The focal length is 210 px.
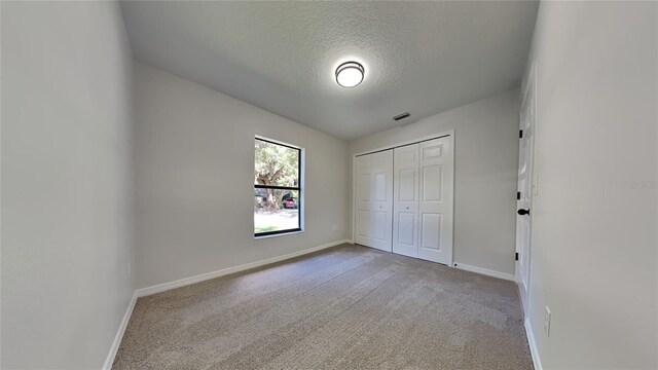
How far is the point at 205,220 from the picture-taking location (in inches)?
98.8

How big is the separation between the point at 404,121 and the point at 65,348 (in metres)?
3.83

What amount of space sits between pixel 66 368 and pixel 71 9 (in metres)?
1.44

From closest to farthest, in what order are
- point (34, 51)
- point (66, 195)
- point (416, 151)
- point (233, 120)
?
point (34, 51)
point (66, 195)
point (233, 120)
point (416, 151)

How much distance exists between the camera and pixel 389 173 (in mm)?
3807

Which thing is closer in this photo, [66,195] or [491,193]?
[66,195]

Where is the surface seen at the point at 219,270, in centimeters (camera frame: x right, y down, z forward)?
(-137, 107, 261)

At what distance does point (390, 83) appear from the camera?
2.39 meters

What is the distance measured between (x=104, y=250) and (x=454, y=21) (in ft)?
9.25

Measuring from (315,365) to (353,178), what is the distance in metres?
3.45

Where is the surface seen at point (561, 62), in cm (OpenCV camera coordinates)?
(115, -61, 104)

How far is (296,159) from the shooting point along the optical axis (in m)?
3.71

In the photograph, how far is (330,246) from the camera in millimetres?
4094

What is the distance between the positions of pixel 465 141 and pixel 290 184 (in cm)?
270

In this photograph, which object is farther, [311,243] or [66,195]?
[311,243]

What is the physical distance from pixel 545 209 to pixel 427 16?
1.54 m

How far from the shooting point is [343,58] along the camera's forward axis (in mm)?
1984

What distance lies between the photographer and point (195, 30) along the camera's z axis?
171cm

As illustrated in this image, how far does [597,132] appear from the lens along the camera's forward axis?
689mm

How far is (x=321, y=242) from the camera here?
3947mm

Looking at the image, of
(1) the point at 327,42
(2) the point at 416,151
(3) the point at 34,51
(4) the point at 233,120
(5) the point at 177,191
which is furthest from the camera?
(2) the point at 416,151

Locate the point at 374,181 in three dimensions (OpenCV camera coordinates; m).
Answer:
(0.89, -0.07, 4.07)

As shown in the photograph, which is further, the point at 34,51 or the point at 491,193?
the point at 491,193
